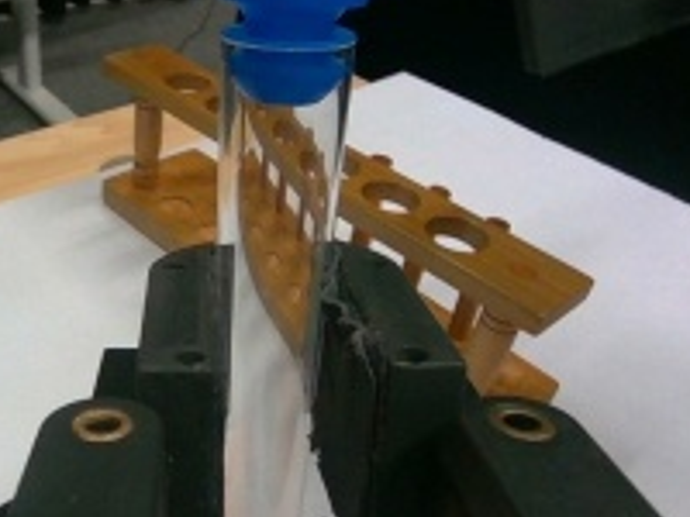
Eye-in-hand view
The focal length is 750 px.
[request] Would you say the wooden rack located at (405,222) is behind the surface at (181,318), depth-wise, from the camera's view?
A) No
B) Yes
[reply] B
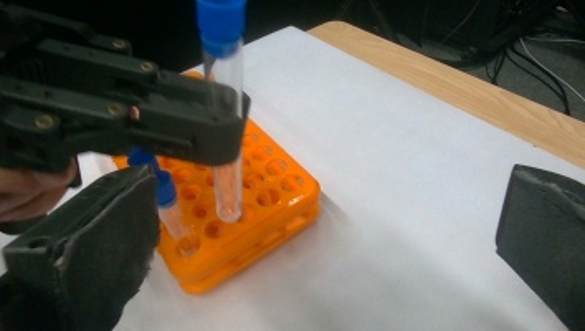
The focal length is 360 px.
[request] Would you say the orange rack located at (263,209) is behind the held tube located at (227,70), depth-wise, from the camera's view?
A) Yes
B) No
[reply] A
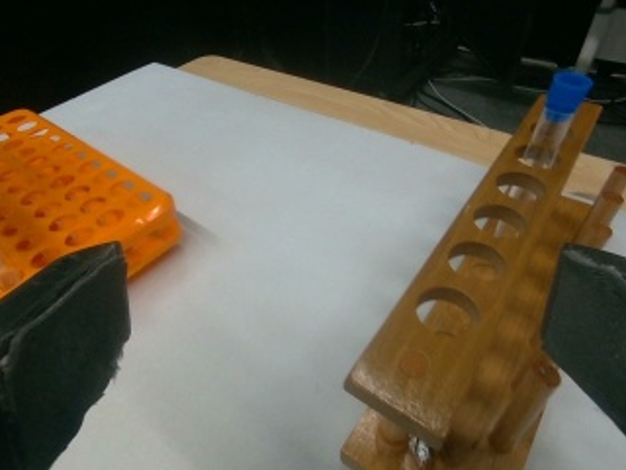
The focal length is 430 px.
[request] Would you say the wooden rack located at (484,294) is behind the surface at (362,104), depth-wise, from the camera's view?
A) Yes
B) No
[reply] B
